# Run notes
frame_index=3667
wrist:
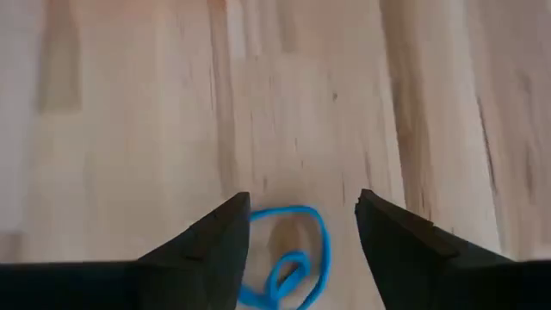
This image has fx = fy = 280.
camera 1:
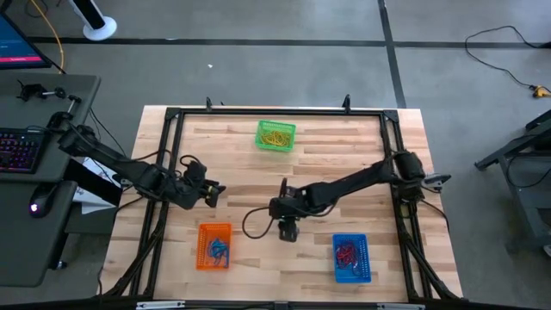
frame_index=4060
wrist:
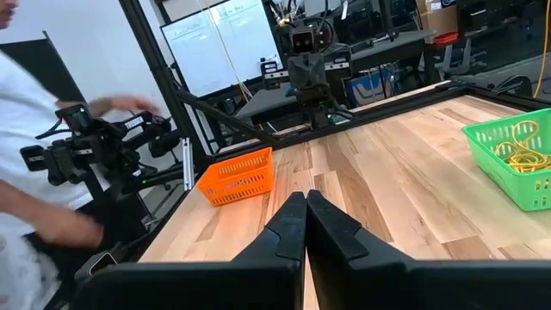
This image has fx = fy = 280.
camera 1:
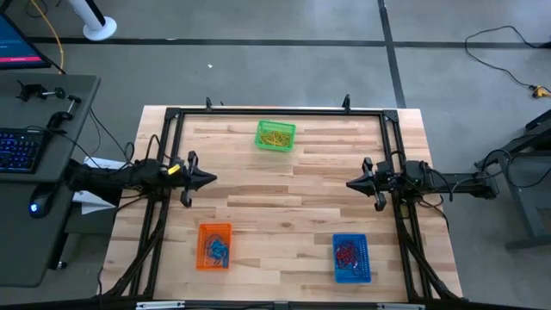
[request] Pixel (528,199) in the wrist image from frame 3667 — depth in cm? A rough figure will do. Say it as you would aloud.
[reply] fourteen centimetres
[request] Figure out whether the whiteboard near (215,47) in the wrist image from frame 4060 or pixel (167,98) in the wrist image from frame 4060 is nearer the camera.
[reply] pixel (167,98) in the wrist image from frame 4060
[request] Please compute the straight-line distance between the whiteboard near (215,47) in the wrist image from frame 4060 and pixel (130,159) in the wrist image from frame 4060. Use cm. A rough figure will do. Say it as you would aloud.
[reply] two hundred forty-one centimetres
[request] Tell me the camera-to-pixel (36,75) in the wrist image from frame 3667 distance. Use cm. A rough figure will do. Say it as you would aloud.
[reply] seventeen centimetres
